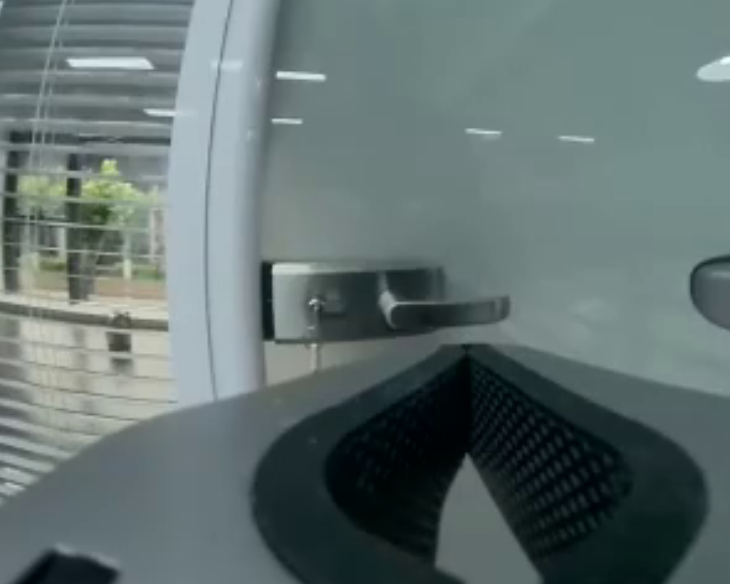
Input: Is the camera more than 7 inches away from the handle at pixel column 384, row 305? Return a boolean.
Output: True
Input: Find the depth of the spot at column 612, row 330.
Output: 16.9 inches.
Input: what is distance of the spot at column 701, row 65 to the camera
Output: 14.0 inches.
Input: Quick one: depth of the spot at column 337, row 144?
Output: 13.4 inches.
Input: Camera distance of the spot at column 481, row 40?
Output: 12.8 inches.
